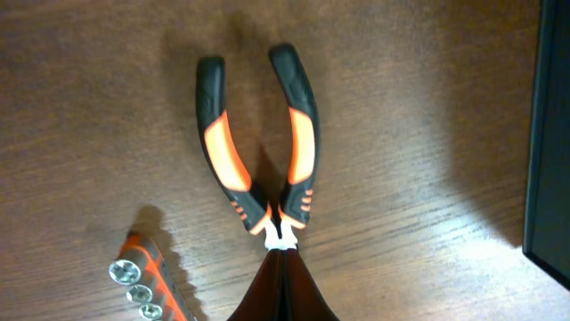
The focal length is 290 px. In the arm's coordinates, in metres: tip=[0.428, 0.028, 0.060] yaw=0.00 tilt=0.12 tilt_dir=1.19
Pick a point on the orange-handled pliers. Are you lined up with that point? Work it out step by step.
Orange-handled pliers: pixel (240, 187)
Spot straight below the gripper: (278, 179)
Offset right in the image ≈ -0.019 m
Offset up in the image ≈ 0.003 m
Image right, in the arm's axes = (cos(yaw), sin(yaw)) = (cos(0.00), sin(0.00)) = (1.000, 0.000)
Image up, in the arm's axes = (-sin(yaw), cos(yaw)) = (0.000, 1.000)
Move = offset right · image right + offset up · image up = -0.019 · (1.000, 0.000) + 0.003 · (0.000, 1.000) = (-0.019, 0.003) m
Goal = tip + move = (0.428, 0.028) + (-0.019, 0.003) = (0.409, 0.031) m
Length of the move = √((-0.019)² + 0.003²) = 0.019 m
Lined up (within 0.02 m)? 0.019 < 0.02, so yes
